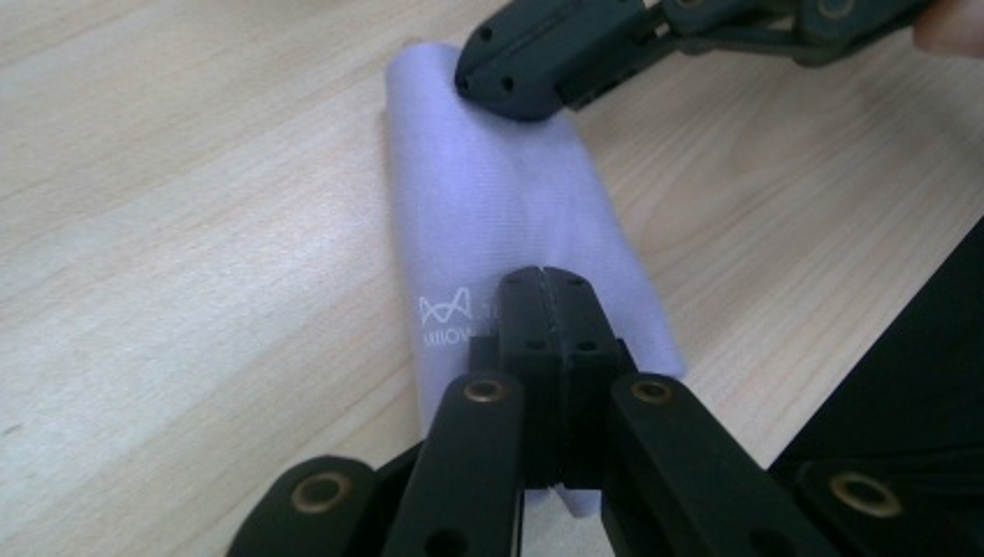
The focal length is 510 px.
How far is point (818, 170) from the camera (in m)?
0.169
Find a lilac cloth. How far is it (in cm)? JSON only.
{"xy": [504, 205], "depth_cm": 9.5}
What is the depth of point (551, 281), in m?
0.091
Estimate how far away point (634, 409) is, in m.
0.064
